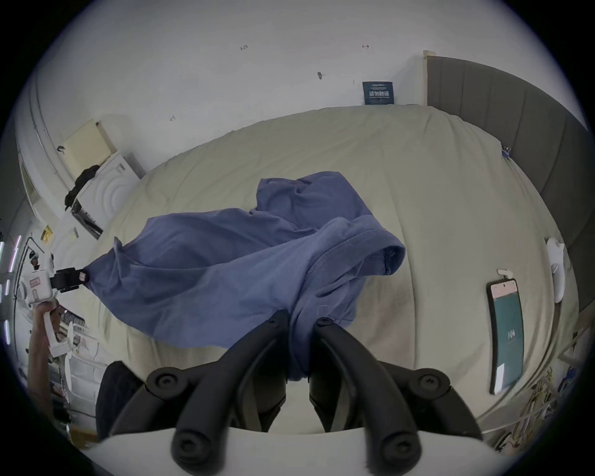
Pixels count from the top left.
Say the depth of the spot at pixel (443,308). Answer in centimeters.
roughly 16.0 centimeters

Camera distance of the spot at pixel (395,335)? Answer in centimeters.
roughly 16.4 centimeters

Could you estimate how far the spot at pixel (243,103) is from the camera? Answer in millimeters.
roughly 797 millimeters

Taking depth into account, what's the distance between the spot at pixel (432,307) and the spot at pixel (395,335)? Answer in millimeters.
roughly 61 millimeters

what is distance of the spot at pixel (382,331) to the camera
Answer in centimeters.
roughly 17.2 centimeters

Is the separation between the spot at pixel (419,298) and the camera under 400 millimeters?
yes

